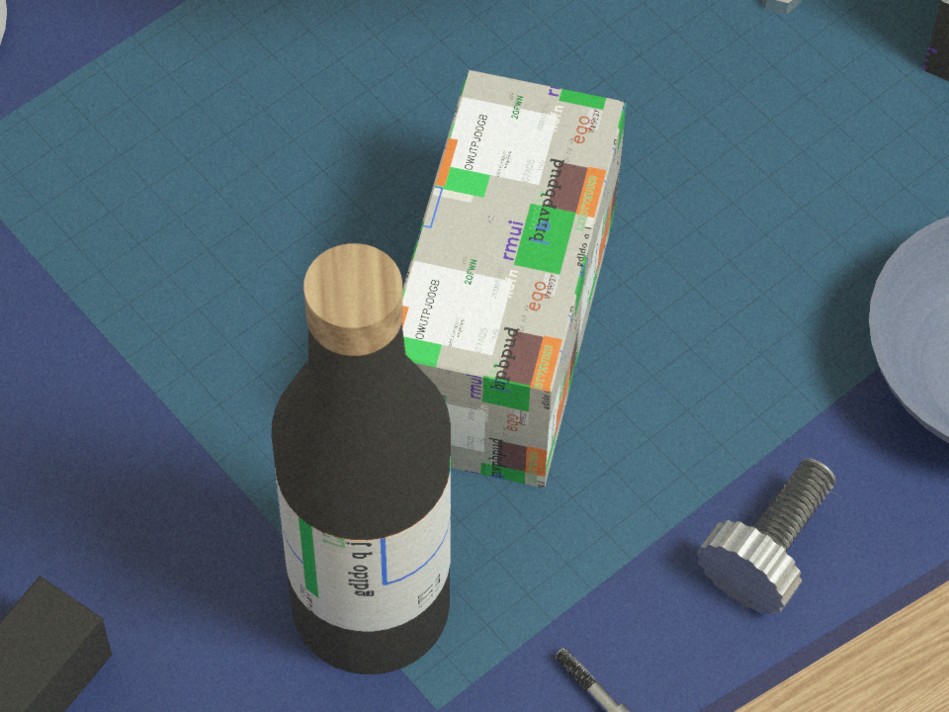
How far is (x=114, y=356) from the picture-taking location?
108.1 cm

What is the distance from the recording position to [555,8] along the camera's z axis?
1.168m

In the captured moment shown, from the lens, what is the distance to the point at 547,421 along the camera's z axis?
1.006 meters

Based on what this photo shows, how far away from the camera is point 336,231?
1.111 meters

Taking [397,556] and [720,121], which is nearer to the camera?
[397,556]

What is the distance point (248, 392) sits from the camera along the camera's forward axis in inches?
42.27

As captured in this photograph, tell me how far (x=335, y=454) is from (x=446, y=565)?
11.5 cm

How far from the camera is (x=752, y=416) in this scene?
3.512ft

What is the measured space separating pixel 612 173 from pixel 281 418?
0.708 ft

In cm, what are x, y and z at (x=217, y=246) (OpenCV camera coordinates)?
(-10.4, -4.4, 110.7)

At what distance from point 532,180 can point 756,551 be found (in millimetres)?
163

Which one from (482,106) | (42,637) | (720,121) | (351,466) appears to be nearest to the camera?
(351,466)

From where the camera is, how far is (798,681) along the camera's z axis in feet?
6.607

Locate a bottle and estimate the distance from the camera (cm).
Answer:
(363, 474), 88.4 cm

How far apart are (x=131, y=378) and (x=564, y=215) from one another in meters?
0.188

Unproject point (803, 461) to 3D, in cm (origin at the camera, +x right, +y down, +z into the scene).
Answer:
(12.5, 4.0, 103.6)

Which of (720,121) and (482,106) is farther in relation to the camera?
(720,121)

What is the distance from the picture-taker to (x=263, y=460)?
1059 millimetres
